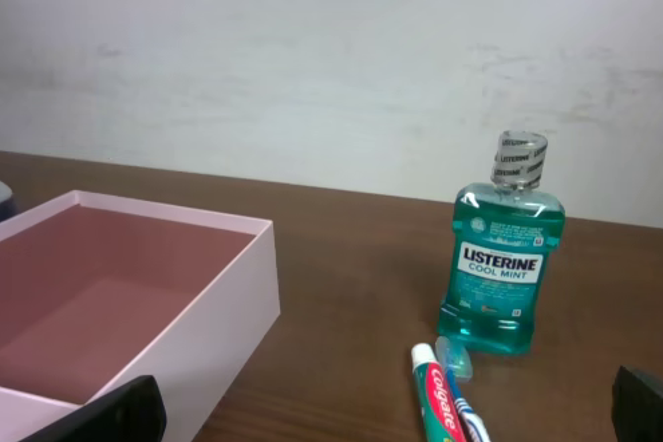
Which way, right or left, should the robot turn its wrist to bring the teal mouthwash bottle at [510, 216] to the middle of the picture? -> right
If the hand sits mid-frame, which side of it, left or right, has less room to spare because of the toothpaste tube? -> right
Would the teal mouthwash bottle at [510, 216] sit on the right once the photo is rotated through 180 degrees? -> no
